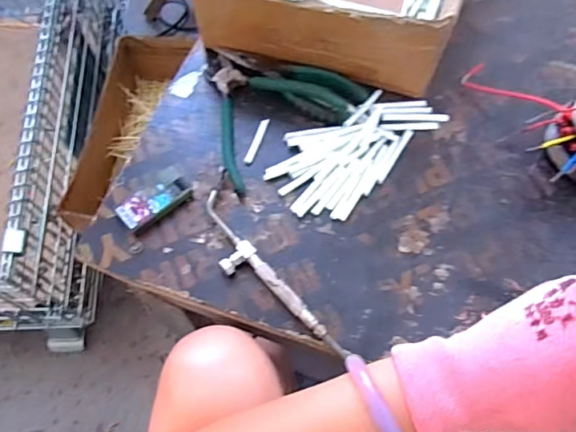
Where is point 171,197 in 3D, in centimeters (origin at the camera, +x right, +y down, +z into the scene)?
(-10.5, -1.5, 43.8)

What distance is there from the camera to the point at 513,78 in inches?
20.36

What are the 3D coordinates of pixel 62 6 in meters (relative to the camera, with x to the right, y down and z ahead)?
(-0.393, -0.359, 0.878)

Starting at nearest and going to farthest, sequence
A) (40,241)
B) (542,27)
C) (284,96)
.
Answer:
1. (284,96)
2. (542,27)
3. (40,241)

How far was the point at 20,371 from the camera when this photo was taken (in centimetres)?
91.8

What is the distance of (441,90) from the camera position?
0.503 metres

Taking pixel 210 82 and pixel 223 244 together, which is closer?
pixel 223 244

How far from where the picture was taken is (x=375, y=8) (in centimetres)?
55.5

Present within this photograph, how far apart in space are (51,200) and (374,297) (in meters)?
0.588

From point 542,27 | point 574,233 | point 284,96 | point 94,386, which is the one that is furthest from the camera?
point 94,386

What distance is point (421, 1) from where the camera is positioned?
21.69 inches

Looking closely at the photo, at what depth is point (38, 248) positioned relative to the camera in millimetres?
688

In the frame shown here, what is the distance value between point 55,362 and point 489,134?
0.868 metres

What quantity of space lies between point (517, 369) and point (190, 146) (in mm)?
352

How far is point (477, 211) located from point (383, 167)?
0.300ft

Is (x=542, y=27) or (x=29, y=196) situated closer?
(x=542, y=27)

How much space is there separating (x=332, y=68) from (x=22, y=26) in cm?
97.5

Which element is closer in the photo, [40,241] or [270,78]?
[270,78]

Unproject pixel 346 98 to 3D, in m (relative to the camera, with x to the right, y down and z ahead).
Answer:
(0.055, -0.110, 0.488)

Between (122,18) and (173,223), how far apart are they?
0.879 meters

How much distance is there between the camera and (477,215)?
1.452ft

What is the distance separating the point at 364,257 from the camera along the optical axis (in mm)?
424

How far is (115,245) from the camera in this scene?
425 millimetres
